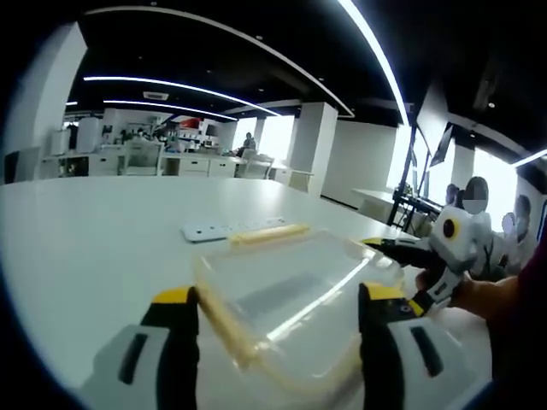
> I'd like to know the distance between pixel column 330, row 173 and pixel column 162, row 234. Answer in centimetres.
Around 586.3 centimetres.
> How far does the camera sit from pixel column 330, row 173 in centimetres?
It's about 569.3 centimetres away.
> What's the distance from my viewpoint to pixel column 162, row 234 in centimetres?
About 28.0 centimetres from the camera.
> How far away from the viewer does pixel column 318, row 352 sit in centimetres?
I'd estimate 13.1 centimetres.
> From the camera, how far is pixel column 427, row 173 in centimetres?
119.6 centimetres, roughly.
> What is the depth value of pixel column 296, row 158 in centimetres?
About 486.4 centimetres.
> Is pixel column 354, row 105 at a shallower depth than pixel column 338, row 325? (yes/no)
no
